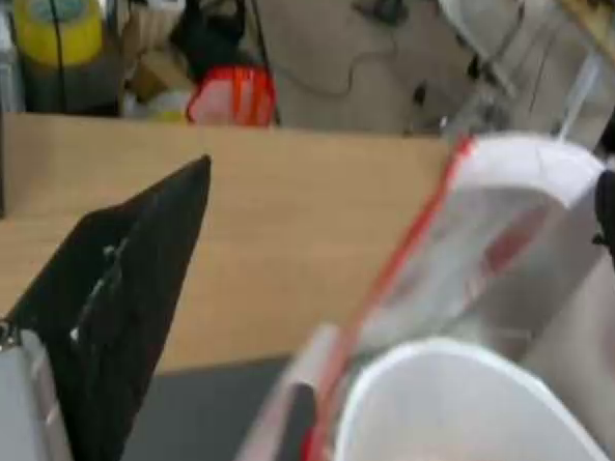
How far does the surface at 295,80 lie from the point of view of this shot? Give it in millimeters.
2280 millimeters, roughly.
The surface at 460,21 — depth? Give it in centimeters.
190.5 centimeters, roughly.
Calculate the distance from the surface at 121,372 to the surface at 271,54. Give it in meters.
roughly 2.343 meters
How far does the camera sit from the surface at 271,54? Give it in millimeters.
2342 millimeters, roughly.
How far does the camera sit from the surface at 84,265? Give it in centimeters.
Roughly 8.9 centimeters from the viewpoint.
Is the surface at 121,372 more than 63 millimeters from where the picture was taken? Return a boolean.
true
